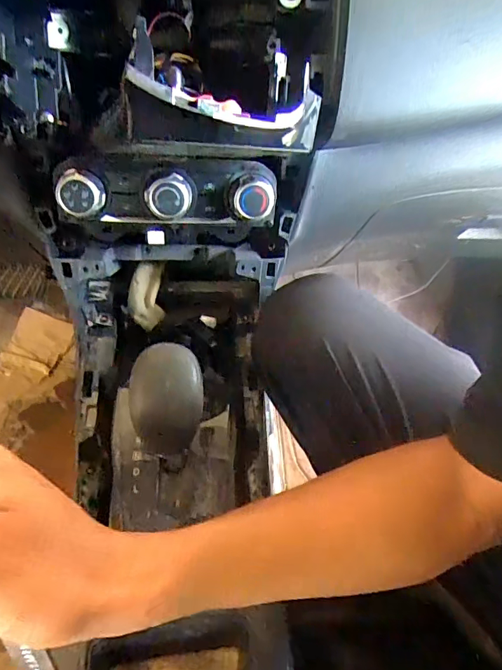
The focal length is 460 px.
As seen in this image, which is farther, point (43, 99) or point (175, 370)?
point (43, 99)

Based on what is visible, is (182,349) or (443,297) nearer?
(182,349)

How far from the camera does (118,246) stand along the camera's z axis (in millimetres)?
471

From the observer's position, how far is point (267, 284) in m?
0.490

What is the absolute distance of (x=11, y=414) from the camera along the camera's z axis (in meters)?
0.852

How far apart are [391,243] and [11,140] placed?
438 millimetres

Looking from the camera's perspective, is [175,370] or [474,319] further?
[474,319]

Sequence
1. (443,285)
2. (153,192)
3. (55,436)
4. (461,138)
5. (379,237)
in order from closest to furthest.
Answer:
(153,192) < (461,138) < (379,237) < (55,436) < (443,285)

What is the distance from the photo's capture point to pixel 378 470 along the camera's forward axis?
12.19 inches

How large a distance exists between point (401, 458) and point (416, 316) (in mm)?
788

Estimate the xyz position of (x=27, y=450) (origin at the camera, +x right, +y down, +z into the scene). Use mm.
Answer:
(-375, 194, 765)

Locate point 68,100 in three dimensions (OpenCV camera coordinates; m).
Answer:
(-0.187, -0.240, 0.467)

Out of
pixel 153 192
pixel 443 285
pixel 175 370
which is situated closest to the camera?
pixel 175 370

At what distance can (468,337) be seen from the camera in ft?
3.510

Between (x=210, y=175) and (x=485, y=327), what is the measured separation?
0.866 meters

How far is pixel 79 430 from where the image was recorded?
1.331 feet

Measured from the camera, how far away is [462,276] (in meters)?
0.967

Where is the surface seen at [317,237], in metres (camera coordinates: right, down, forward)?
(0.074, -0.109, 0.509)

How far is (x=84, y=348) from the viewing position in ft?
1.476

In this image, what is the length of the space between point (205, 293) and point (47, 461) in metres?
0.451

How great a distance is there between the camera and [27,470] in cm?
20.6

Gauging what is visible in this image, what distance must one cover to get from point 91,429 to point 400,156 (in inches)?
15.68

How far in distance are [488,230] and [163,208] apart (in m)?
0.412
